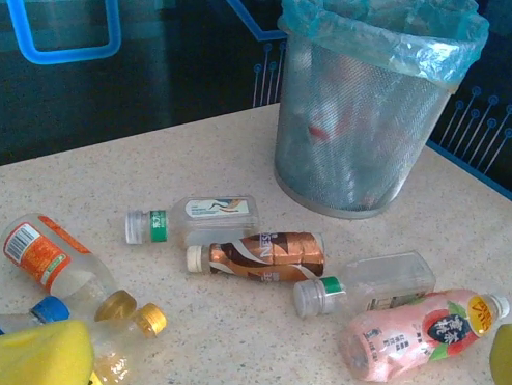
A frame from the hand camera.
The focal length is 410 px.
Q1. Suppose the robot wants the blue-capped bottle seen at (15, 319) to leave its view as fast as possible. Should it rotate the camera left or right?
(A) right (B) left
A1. A

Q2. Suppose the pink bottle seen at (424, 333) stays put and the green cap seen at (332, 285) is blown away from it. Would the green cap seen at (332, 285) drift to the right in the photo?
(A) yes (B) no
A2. B

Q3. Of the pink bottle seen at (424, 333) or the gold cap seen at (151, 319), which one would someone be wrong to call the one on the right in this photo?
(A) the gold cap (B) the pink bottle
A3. A

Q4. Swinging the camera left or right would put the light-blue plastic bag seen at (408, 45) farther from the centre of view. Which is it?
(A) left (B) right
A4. A

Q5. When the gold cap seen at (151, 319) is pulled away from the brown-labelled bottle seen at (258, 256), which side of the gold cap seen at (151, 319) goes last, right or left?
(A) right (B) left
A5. A

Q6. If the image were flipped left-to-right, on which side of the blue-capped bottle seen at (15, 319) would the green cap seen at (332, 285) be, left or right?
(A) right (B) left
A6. B

